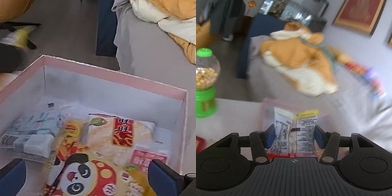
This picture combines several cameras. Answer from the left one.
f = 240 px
Using depth, how far is the panda bag seen at (95, 191) from the box seen at (115, 77)? Roughly 0.152 m.
State how much farther from the camera the box seen at (115, 77) is than the panda bag seen at (95, 191). Roughly 0.113 m.
Does point (187, 130) or the red-and-white rice cracker pack seen at (121, 129) sit farther from the camera? Point (187, 130).
How far is point (50, 52) from where the picture was taken? Roughly 1.629 m.
What's the 3D distance the pale wrapped pack seen at (30, 132) to point (48, 131)? Roughly 0.021 m.
Looking at this photo, what's the depth of the pale wrapped pack seen at (30, 132)? Roughly 0.251 m.
From this vantage point, how far off is point (64, 15)? Roughly 2.275 m.
